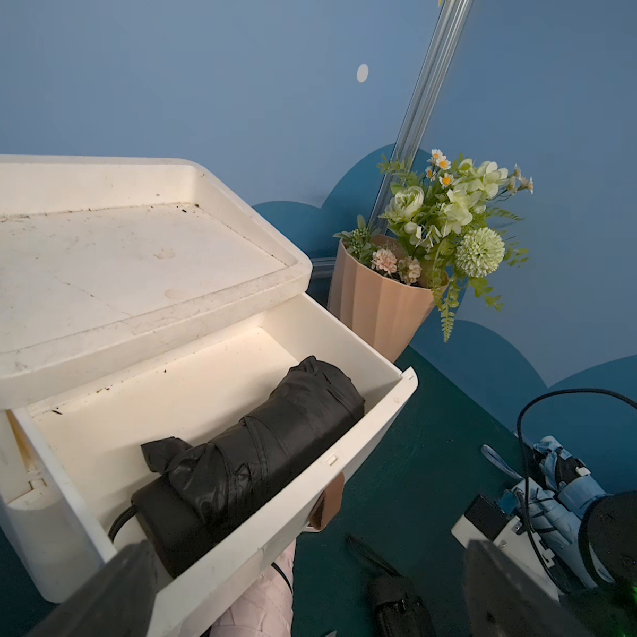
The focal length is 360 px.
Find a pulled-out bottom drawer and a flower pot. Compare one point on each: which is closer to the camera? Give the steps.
Pulled-out bottom drawer: at (183, 394), depth ≈ 29.1 cm
Flower pot: at (385, 308), depth ≈ 55.4 cm
Comparison: 29.1 < 55.4
Closer: pulled-out bottom drawer
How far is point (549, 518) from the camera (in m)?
0.457
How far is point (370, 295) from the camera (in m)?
0.551
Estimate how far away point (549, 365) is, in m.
0.622
